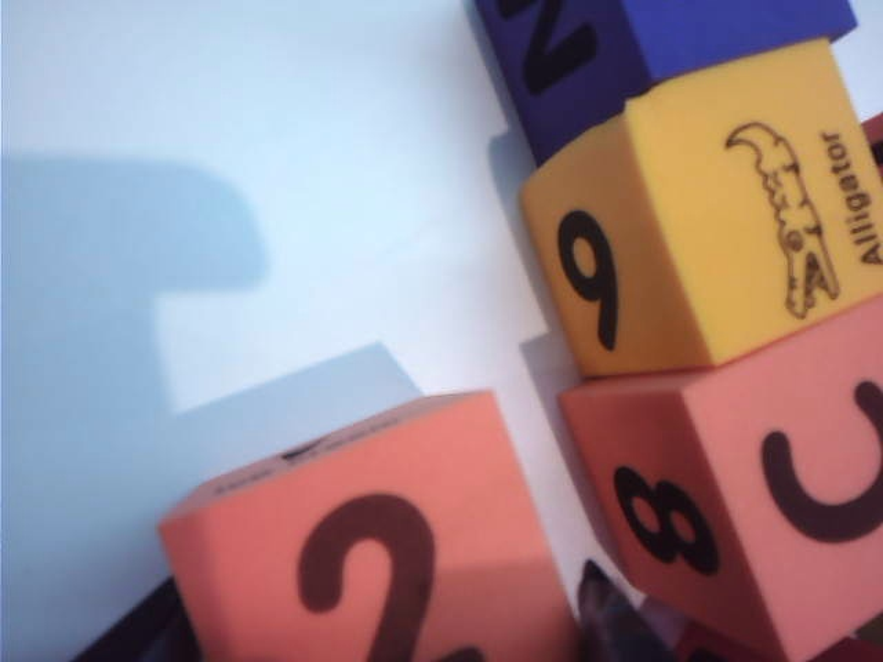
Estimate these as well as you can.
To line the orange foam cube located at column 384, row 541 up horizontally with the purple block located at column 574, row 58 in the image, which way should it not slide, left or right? left
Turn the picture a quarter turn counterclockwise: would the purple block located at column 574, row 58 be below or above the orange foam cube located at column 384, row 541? above
